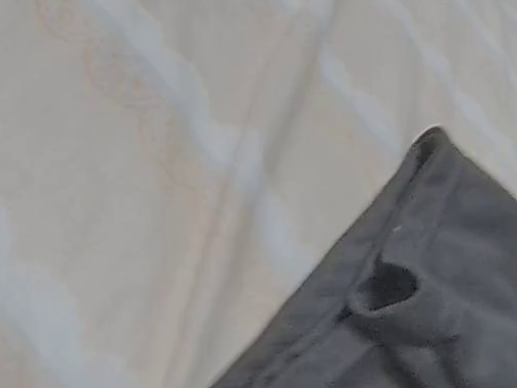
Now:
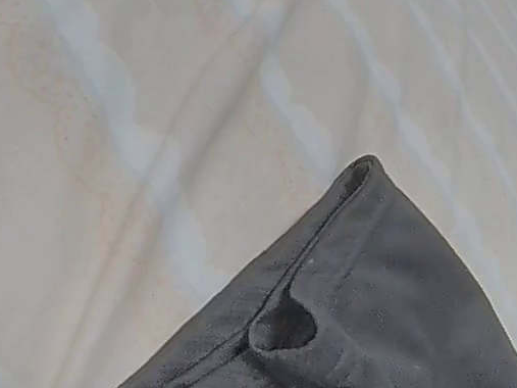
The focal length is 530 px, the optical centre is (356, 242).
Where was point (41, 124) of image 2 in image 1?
[125, 127]
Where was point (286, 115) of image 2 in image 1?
[348, 100]
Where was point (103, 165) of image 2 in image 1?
[189, 160]
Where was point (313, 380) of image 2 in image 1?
[420, 334]
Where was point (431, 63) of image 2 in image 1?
[474, 40]
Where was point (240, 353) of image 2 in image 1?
[343, 320]
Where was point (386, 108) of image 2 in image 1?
[440, 85]
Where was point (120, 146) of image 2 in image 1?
[202, 141]
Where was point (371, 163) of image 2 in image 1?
[438, 134]
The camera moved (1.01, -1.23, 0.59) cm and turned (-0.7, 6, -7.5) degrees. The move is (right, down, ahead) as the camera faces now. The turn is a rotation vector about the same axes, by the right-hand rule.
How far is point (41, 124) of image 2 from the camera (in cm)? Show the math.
Match in image 1: (125, 127)
Lens distortion: too large to triangulate
Depth by eye ~ 13.3 cm
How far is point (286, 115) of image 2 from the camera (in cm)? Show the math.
Match in image 1: (348, 100)
Lens distortion: small
Corrected for the turn = (348, 100) rotated by (0.7, -6, 7.5) degrees = (312, 89)
Parallax in x = 312 - 286 = 26 px
Pixels from centre = 312 - 356 = -44 px
Depth = (focal length * move right - pixels from centre * move ahead) / parallax = (530 * 1.01 - (-44) * 0.59) / 26 = (535.3 - (-25.96)) / 26 = 561.26 / 26 = 21.6 cm
